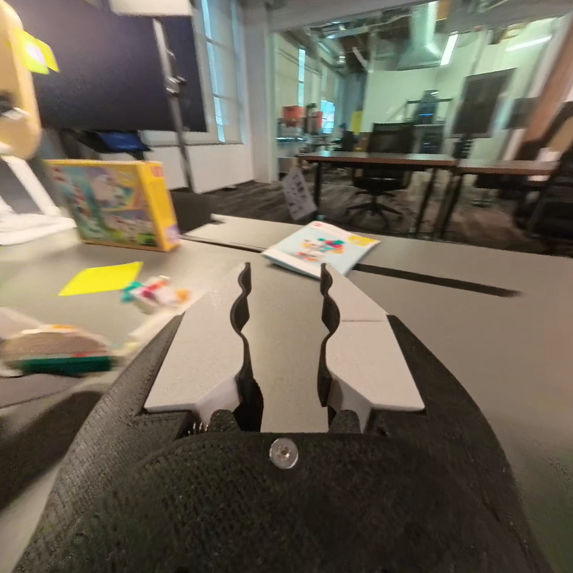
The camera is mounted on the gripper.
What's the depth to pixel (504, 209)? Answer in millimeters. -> Approximately 3279mm.
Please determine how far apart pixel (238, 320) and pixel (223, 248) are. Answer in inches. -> Approximately 14.2in.
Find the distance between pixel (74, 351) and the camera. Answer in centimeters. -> Approximately 16.5cm.
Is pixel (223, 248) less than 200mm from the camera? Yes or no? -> No.
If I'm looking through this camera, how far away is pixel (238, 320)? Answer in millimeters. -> Approximately 99mm.
